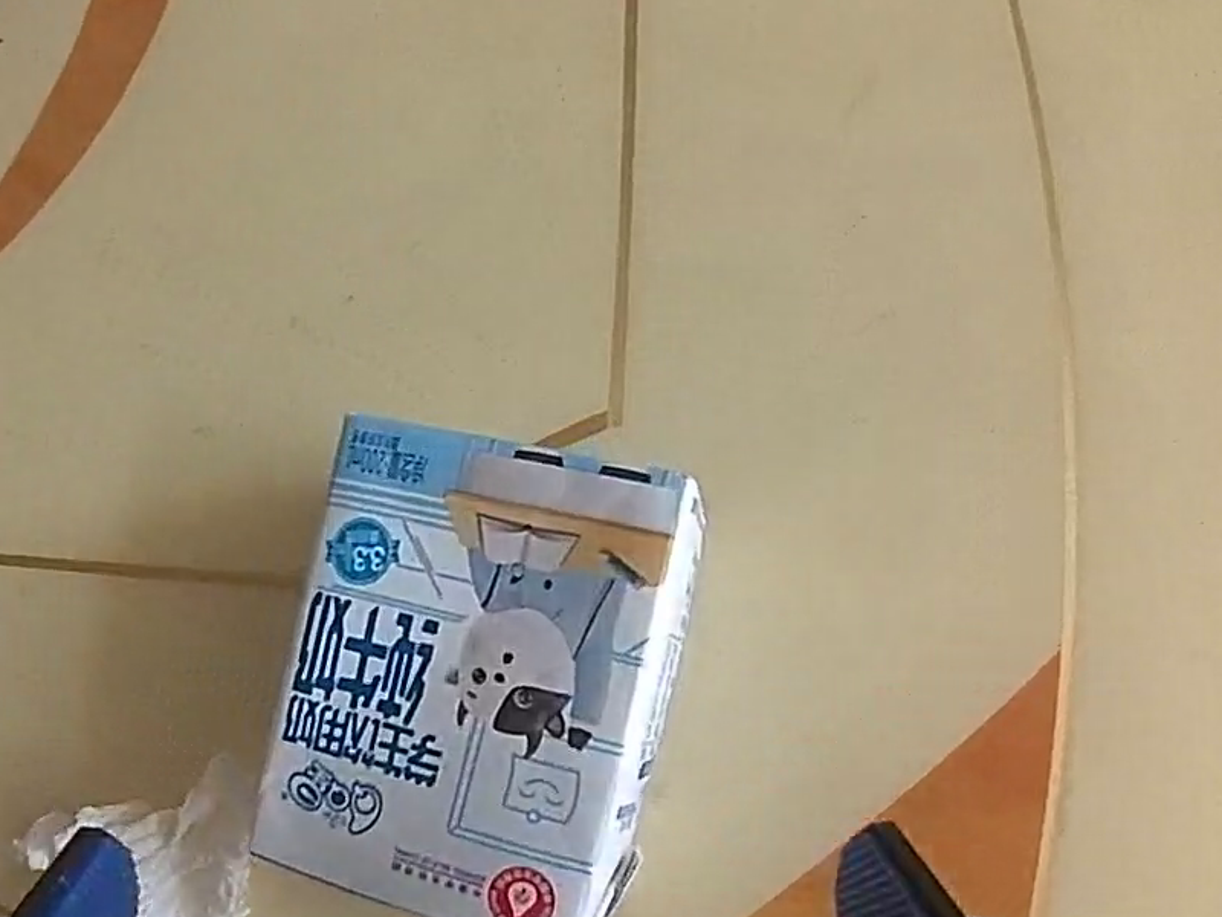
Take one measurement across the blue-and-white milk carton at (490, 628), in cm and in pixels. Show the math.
True size ~ 8.1 cm
Edge pixels: (430, 916), (528, 448)
Size in pixels = sqrt((528 - 430)**2 + (916 - 448)**2) = 478 px
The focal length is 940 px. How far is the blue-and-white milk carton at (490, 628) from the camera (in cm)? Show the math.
Distance = focal length * true size / size in pixels = 940 * 8.1 / 478 = 15.9 cm
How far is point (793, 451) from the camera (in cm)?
18.7
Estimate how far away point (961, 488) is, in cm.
17.6
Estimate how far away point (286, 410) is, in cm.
21.9
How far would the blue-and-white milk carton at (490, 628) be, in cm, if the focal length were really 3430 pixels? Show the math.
Distance = focal length * true size / size in pixels = 3430 * 8.1 / 478 = 58.1 cm
